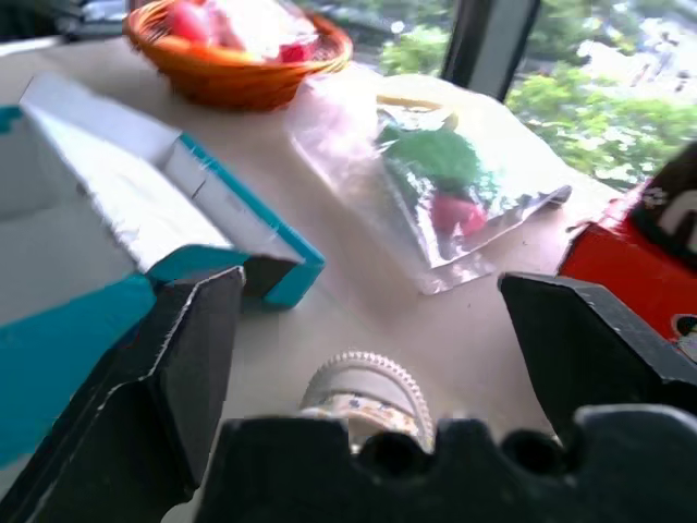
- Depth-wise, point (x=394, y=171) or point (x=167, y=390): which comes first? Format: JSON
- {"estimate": "point (x=167, y=390)"}
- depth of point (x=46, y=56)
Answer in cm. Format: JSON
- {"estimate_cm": 52.9}
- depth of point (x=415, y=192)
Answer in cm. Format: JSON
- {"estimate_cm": 33.4}
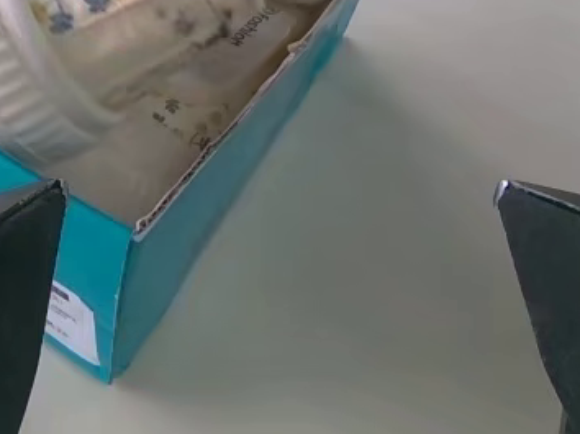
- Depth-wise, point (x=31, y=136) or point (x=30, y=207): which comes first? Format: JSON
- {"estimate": "point (x=30, y=207)"}
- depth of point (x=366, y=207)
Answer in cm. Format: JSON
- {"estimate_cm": 26.2}
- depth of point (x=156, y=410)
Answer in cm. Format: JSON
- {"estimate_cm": 19.5}
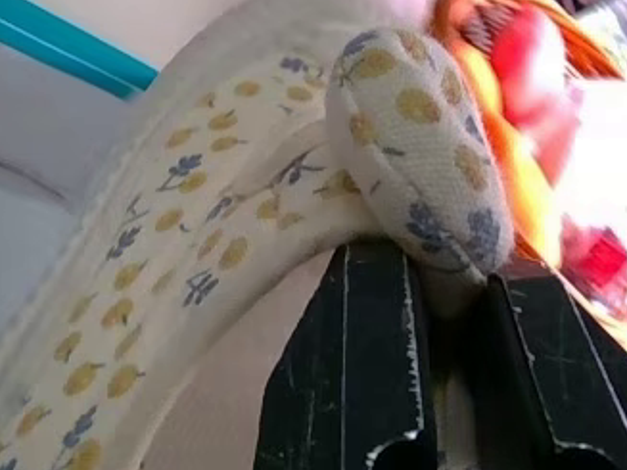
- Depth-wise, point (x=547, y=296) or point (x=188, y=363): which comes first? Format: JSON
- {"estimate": "point (x=547, y=296)"}
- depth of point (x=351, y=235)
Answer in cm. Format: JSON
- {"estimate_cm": 8.6}
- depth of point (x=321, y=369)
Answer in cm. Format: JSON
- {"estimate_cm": 6.8}
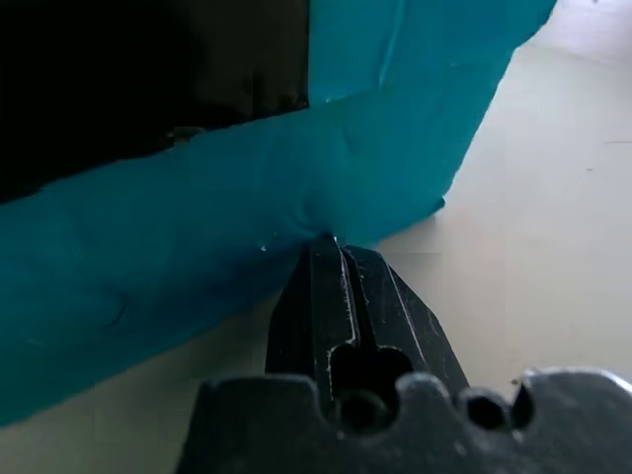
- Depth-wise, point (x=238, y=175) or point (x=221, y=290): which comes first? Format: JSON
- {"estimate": "point (x=238, y=175)"}
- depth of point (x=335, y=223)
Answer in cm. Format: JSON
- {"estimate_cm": 10.2}
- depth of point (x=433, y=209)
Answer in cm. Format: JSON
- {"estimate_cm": 13.8}
